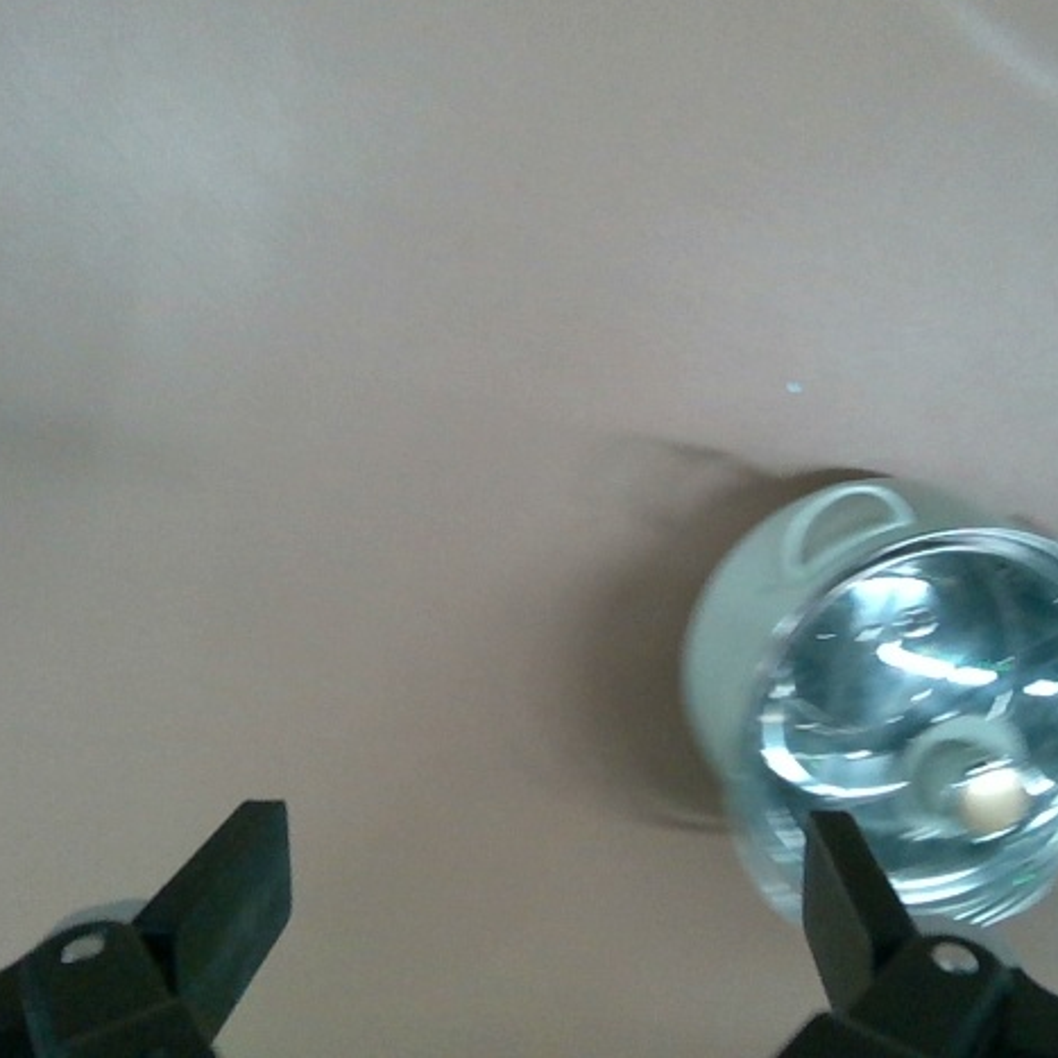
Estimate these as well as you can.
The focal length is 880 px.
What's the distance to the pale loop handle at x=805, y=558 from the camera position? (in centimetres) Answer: 47.2 centimetres
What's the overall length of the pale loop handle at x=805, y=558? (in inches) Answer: 2.9 inches
